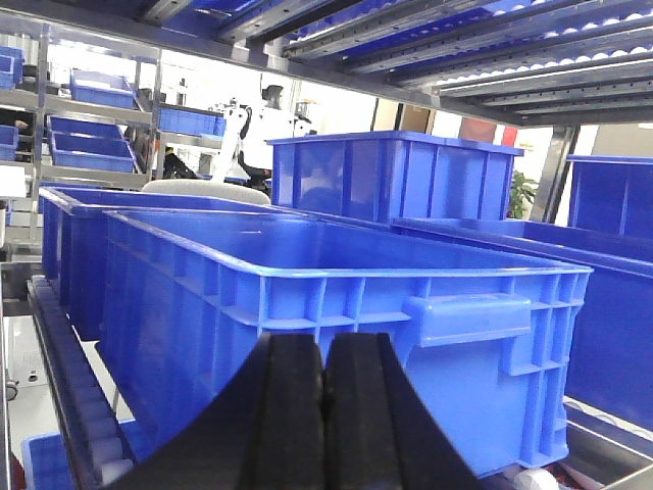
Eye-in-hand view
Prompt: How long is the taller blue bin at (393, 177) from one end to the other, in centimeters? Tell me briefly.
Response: I'd guess 51.1 centimetres.

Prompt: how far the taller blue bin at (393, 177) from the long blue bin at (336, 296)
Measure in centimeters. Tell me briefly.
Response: That's roughly 56.8 centimetres.

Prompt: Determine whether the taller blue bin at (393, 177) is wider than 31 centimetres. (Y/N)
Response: N

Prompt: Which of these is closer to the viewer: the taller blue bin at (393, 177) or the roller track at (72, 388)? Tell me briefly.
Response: Pretty sure it's the roller track.

